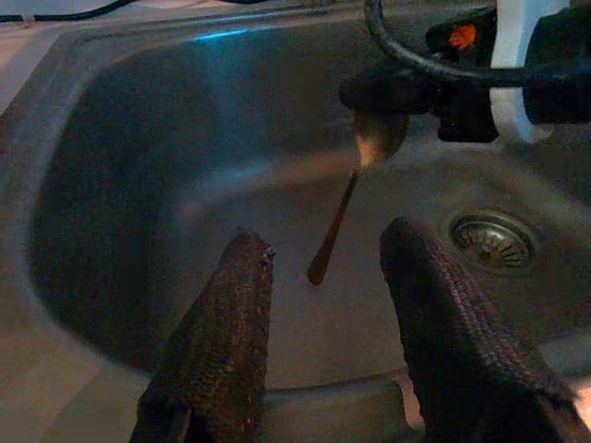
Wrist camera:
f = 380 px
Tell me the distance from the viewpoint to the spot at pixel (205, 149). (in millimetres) Close to 394 mm.
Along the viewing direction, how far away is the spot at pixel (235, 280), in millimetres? The camera is 76 mm from the spot at pixel (235, 280).
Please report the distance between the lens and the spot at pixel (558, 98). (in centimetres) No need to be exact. It's 14 cm away.
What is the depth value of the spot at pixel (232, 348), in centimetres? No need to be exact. About 6 cm from the camera.
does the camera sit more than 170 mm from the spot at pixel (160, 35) yep
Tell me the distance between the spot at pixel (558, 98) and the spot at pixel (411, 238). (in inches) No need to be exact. Somewhere around 4 in.
